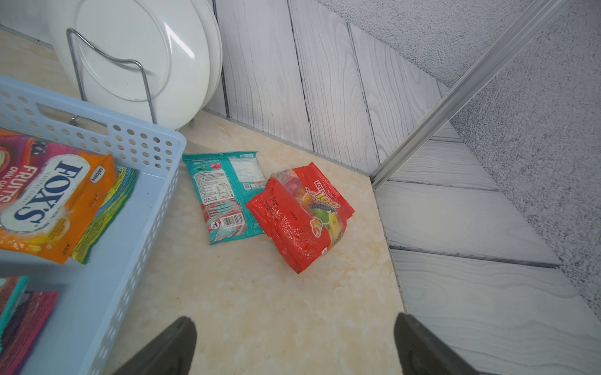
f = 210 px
In this image, is the red candy bag at (301, 211) narrower than 10 cm?
no
How far apart are the light blue basket at (95, 287) and the teal candy bag at (228, 180) in real space, point to point, in cm? Just the number.
20.2
Which of the light blue basket at (95, 287) and the red candy bag at (301, 211) is at the front, depth-wise?
light blue basket
Quick one: depth of the teal candy bag at (228, 180), in cm? Just the number.
35.5
